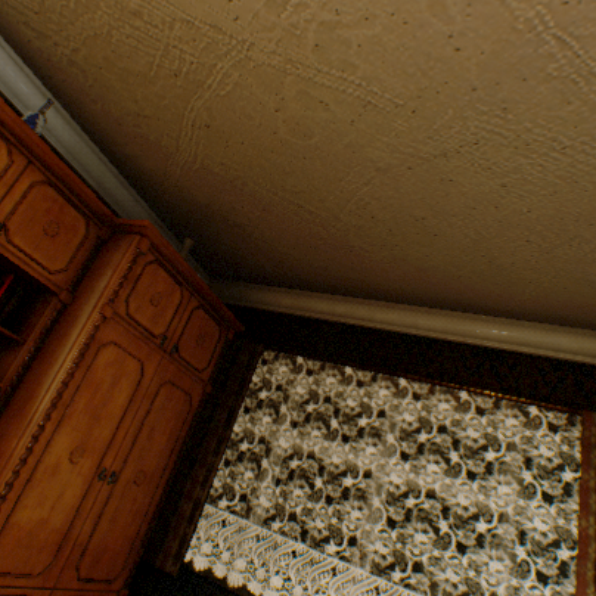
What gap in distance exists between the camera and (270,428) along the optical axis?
4.18m

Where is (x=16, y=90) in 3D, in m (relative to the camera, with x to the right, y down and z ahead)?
(-1.83, -1.35, 2.84)

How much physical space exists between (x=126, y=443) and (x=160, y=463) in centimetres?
44

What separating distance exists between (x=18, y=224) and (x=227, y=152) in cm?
132

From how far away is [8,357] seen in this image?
2.58 meters

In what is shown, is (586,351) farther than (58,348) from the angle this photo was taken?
Yes

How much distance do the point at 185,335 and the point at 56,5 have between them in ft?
7.16

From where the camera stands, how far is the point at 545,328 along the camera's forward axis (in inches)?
145

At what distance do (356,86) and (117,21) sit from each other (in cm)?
129

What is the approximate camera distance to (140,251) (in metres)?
2.85

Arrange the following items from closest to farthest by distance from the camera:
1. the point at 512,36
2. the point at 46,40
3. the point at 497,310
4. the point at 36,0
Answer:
1. the point at 512,36
2. the point at 36,0
3. the point at 46,40
4. the point at 497,310

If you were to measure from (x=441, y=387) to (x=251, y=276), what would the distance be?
1961 millimetres

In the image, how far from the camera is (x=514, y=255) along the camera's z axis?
10.1 ft

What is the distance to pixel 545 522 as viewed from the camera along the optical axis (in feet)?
10.9

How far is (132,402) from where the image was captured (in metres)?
2.99

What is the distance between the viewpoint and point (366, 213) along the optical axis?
3129 mm

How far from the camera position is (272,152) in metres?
2.86

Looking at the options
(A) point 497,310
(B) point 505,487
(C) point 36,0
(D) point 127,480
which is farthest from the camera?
(A) point 497,310

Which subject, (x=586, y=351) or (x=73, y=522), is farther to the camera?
(x=586, y=351)

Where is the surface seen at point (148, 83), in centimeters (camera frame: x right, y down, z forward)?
(-89, -127, 263)

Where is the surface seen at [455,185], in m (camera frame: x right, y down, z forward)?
(0.86, -0.64, 2.66)

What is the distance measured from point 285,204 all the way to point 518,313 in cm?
192

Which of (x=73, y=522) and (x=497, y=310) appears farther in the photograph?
(x=497, y=310)
